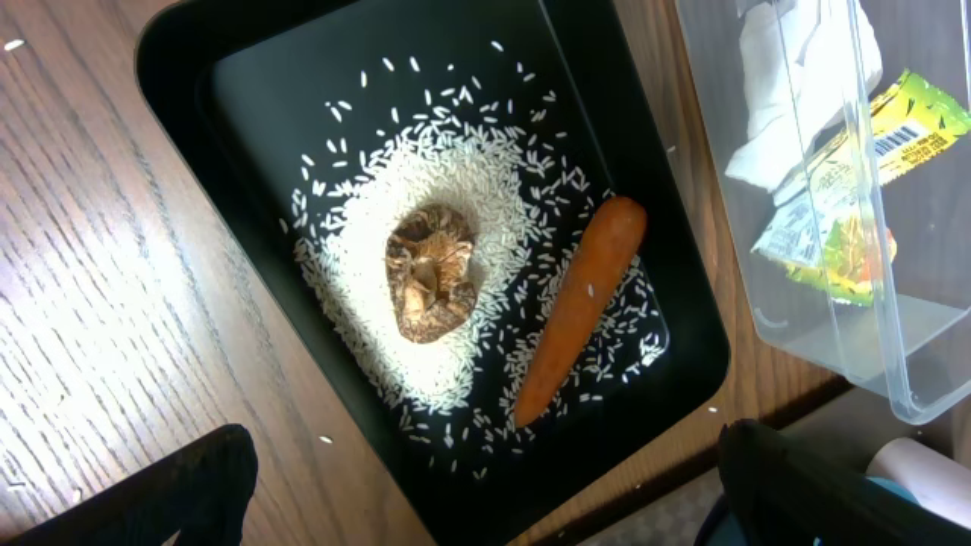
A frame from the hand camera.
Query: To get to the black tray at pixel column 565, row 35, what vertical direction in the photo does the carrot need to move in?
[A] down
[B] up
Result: B
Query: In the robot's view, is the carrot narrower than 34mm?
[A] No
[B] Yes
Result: B
